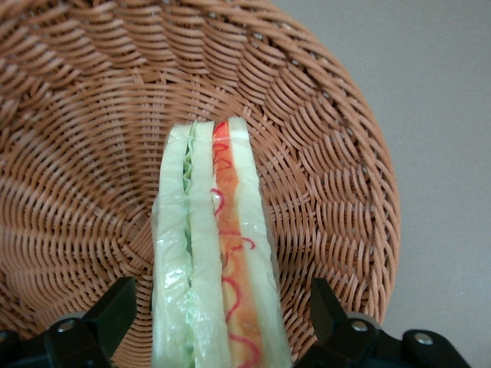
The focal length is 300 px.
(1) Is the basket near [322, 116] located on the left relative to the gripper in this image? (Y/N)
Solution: N
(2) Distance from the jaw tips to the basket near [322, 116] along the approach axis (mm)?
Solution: 17
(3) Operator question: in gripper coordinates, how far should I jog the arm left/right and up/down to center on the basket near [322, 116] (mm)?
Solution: 54 right, 91 up
